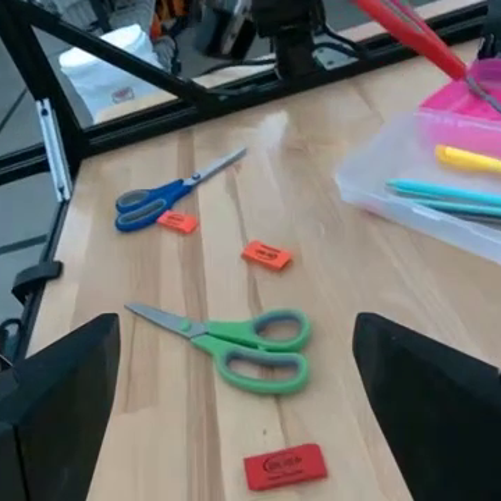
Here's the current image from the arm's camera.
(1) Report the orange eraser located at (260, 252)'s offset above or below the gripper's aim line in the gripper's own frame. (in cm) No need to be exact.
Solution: In the gripper's own frame, the vertical correction needed to align with the orange eraser located at (260, 252) is 9 cm down.
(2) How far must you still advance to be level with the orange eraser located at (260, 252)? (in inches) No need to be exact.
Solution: The gripper's remaining advance to be level with the orange eraser located at (260, 252) is 12 in.
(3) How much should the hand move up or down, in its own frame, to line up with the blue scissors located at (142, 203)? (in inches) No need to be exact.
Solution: The up/down move of the end effector in its own frame that lines it up with the blue scissors located at (142, 203) is 3 in down.
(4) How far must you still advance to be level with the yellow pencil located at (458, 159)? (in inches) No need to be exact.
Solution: The gripper's remaining advance to be level with the yellow pencil located at (458, 159) is 13 in.
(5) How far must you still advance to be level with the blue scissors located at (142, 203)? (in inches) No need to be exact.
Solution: The gripper's remaining advance to be level with the blue scissors located at (142, 203) is 17 in.
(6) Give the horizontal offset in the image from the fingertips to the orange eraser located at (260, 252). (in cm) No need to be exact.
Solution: Taken left-right from the claw, the orange eraser located at (260, 252) is located 5 cm to the right.
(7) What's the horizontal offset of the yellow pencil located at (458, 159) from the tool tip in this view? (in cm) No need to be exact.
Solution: Laterally, the yellow pencil located at (458, 159) lies away from the gripper tips by 24 cm to the right.
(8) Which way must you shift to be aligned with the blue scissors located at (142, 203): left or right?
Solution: The lateral correction needed for the blue scissors located at (142, 203) is to the left.
